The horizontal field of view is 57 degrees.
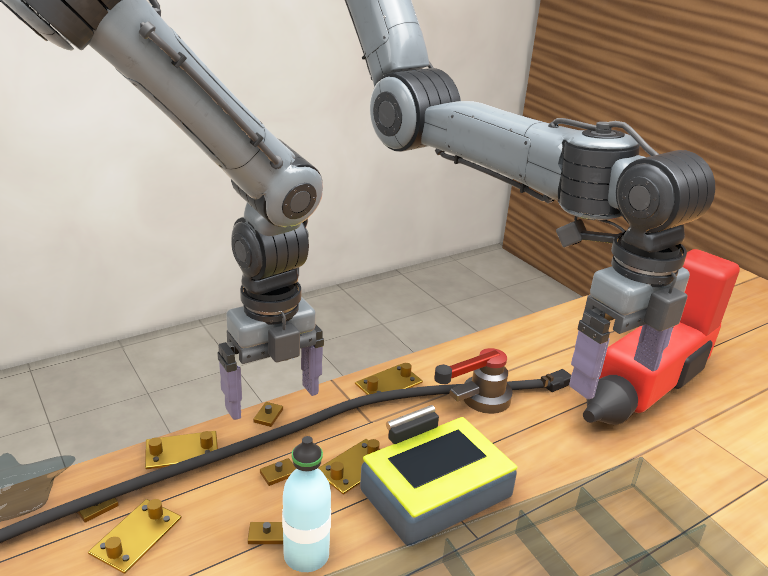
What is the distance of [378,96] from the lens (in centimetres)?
90.1

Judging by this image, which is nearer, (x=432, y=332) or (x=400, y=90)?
(x=400, y=90)

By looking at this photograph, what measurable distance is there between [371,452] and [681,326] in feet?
1.931

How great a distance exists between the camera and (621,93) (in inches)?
104.09

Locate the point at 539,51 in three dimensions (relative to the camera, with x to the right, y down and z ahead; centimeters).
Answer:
(63.9, -97.2, 293.5)

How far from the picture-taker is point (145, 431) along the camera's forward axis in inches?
84.76

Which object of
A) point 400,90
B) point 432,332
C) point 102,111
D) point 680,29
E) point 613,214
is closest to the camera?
point 613,214

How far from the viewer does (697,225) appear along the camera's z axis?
250.2cm

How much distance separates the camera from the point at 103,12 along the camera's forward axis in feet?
1.721

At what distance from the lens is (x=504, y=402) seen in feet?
3.731

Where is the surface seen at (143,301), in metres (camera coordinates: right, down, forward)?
(-0.859, 0.048, 2.548)

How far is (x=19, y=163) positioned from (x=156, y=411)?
2.790 feet

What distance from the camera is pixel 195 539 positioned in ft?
2.921

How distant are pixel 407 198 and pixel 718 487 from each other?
2132 millimetres

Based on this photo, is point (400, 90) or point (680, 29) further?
point (680, 29)

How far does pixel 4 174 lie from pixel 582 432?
6.019ft

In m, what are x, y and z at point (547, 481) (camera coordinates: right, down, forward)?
(0.232, 0.275, 1.014)

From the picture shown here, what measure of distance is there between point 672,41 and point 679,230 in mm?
2017

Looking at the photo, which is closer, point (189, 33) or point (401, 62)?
point (401, 62)

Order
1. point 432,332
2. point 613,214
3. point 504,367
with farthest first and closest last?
point 432,332 > point 504,367 > point 613,214

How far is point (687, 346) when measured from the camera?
46.15 inches

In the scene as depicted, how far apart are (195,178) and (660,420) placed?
1.797 meters

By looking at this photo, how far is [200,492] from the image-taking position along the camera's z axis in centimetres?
95.8
